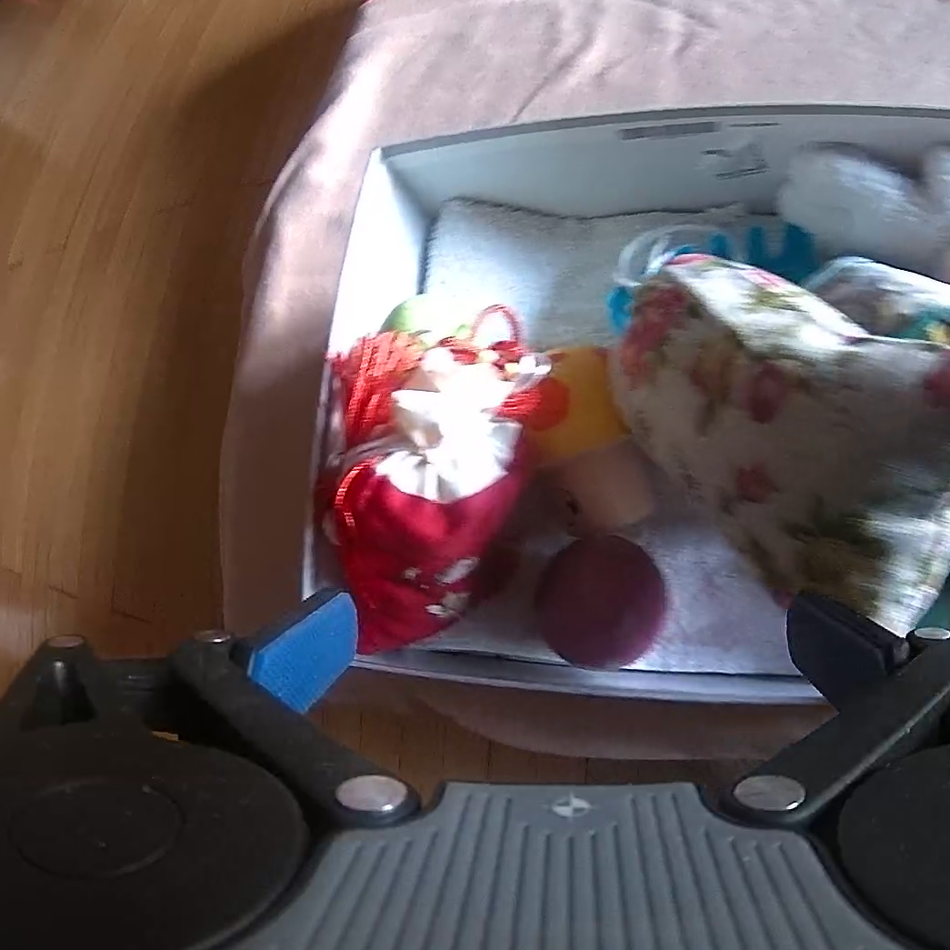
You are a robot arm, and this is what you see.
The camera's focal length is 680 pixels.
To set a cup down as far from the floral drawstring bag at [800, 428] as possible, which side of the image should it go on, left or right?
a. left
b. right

a

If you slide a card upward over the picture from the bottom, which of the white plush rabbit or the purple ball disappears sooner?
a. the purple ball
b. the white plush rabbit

a

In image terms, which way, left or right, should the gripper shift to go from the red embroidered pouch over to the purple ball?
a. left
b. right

b

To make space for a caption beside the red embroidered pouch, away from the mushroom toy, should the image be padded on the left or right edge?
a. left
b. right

a

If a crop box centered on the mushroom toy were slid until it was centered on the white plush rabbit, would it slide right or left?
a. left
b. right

b

